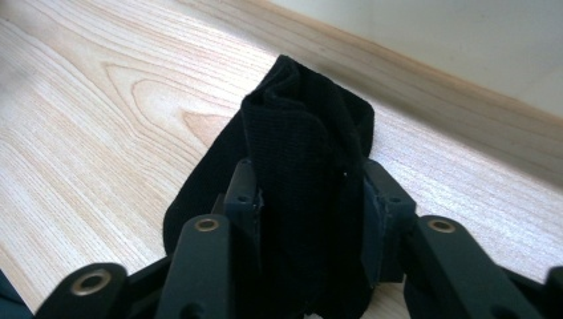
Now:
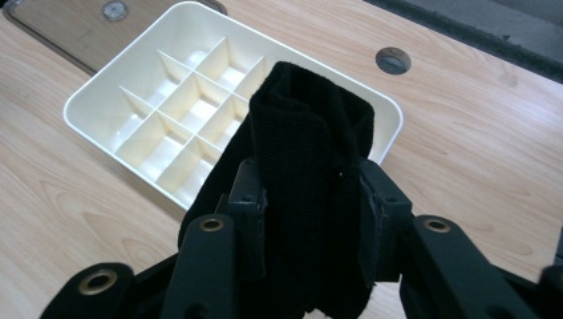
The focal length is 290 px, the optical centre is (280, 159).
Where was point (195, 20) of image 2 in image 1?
out of view
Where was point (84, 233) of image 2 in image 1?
[187, 152]
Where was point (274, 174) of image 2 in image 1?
on the gripper
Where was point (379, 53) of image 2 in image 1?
out of view
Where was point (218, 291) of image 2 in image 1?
on the gripper
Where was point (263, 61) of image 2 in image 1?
out of view
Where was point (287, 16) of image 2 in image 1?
out of view
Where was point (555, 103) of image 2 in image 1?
out of view
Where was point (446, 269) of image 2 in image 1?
on the gripper
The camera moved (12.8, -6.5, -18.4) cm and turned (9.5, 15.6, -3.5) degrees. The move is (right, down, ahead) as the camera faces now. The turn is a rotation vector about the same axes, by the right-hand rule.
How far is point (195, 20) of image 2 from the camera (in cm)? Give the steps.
Match in image 1: out of view, so can't triangulate
Depth ≈ 35.6 cm
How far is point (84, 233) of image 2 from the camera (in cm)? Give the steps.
Match in image 1: (187, 152)
Lens distortion: small
Corrected for the turn = (187, 152) rotated by (-9.5, -15.6, 3.5) degrees = (87, 194)
Shift in y = 194 - 233 = -39 px
Pixels from centre = 194 - 159 = 35 px
Depth = (focal length * move down - pixels from centre * move ahead) / shift = (290 * (-6.5) - 35 * (-18.4)) / (-39) = (-1885 - (-644)) / (-39) = -1241 / (-39) = 31.8 cm
